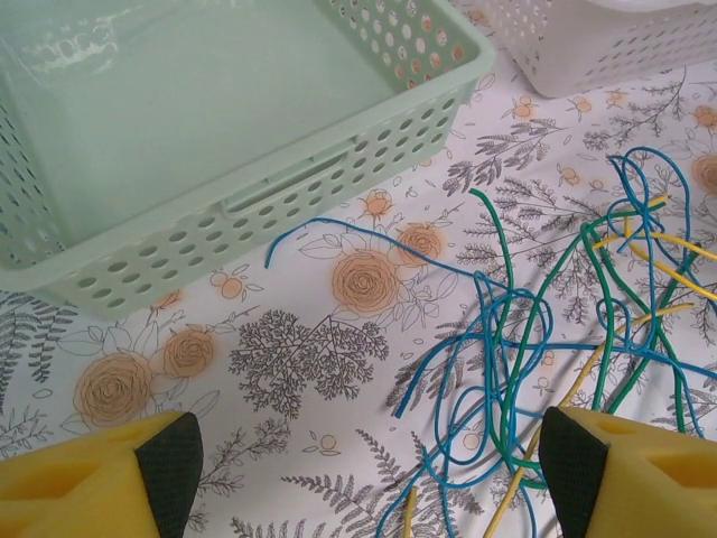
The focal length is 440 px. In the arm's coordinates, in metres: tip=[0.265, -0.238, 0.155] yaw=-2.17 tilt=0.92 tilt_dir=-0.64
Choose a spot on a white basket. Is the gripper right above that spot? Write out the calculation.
White basket: pixel (571, 45)
Where the gripper would land: (356, 464)
Offset right in the picture ≈ 0.131 m
Offset up in the picture ≈ 0.226 m
Picture right, in the arm's axes = (cos(yaw), sin(yaw)) = (cos(-2.17), sin(-2.17)) = (-0.564, -0.826)
Picture up, in the arm's axes = (-sin(yaw), cos(yaw)) = (0.826, -0.564)
Move = offset right × picture right + offset up × picture up = 0.131 × (-0.564, -0.826) + 0.226 × (0.826, -0.564) = (0.113, -0.236) m
New position = tip + move = (0.265, -0.238) + (0.113, -0.236) = (0.378, -0.474) m
Distance to move = √(0.113² + (-0.236)²) = 0.262 m
Lined up (within 0.02 m)? 0.262 ≥ 0.02, so no
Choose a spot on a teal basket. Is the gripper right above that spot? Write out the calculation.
Teal basket: pixel (175, 131)
Where the gripper would land: (356, 464)
Offset right in the picture ≈ -0.122 m
Offset up in the picture ≈ 0.209 m
Picture right, in the arm's axes = (cos(yaw), sin(yaw)) = (cos(-2.17), sin(-2.17)) = (-0.564, -0.826)
Picture up, in the arm's axes = (-sin(yaw), cos(yaw)) = (0.826, -0.564)
Move = offset right × picture right + offset up × picture up = -0.122 × (-0.564, -0.826) + 0.209 × (0.826, -0.564) = (0.241, -0.017) m
New position = tip + move = (0.265, -0.238) + (0.241, -0.017) = (0.506, -0.255) m
Distance to move = √(0.241² + (-0.017)²) = 0.242 m
Lined up (within 0.02 m)? 0.242 ≥ 0.02, so no
